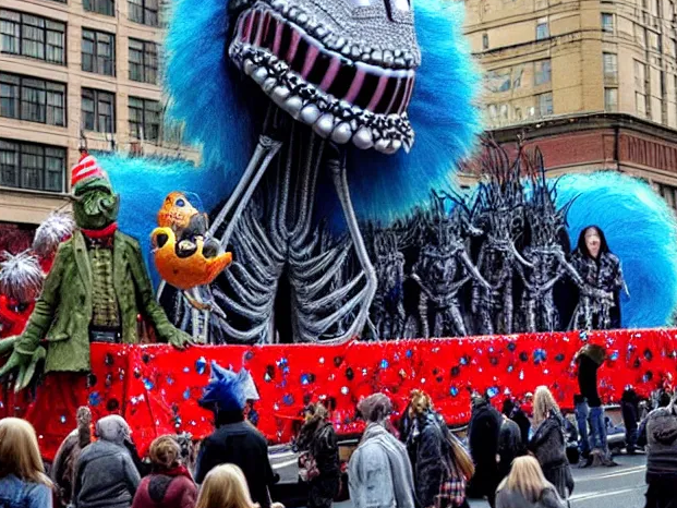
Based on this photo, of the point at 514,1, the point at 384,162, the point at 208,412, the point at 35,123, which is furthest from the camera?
the point at 514,1

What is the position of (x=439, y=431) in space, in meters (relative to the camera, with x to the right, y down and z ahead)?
(0.71, 1.25, 8.74)

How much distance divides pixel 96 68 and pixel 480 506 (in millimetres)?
29831

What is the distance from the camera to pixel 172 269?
535 inches

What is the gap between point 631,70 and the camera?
5621 centimetres

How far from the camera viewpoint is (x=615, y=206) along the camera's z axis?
86.5 ft

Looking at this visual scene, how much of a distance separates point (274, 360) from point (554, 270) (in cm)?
1324

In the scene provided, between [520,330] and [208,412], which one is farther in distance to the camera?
[520,330]

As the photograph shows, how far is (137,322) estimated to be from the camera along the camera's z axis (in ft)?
42.3

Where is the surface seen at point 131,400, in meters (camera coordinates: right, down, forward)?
(-1.90, 1.34, 11.37)

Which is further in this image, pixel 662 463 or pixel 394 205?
pixel 394 205

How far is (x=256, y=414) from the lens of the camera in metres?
12.6

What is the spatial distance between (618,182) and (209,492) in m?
22.2

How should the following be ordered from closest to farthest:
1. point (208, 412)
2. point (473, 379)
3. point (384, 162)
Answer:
point (208, 412)
point (473, 379)
point (384, 162)

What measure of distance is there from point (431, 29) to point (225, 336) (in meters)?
5.56

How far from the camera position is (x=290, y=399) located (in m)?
13.0

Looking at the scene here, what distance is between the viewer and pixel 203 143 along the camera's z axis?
55.7 ft

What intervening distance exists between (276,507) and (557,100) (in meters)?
50.5

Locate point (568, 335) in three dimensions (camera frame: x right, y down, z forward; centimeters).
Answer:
(305, 108, 1646)

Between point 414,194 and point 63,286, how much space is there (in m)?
7.74

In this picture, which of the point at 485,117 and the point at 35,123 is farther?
the point at 35,123

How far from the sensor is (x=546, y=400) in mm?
9487

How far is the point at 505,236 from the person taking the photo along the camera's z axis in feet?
80.5
